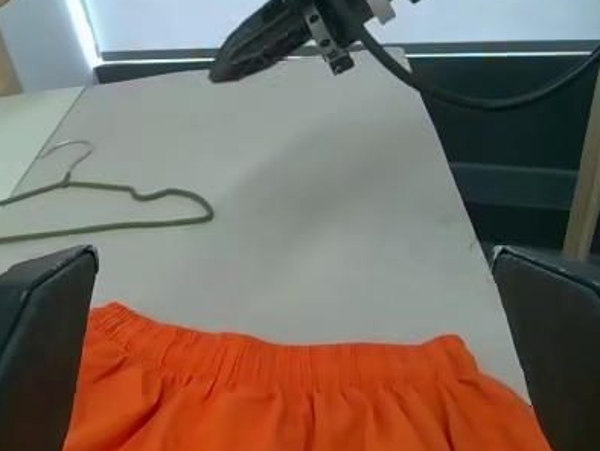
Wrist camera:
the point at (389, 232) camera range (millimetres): 426
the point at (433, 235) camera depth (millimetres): 419
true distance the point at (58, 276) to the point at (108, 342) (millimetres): 268
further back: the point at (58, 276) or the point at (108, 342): point at (108, 342)
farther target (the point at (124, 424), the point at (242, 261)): point at (242, 261)
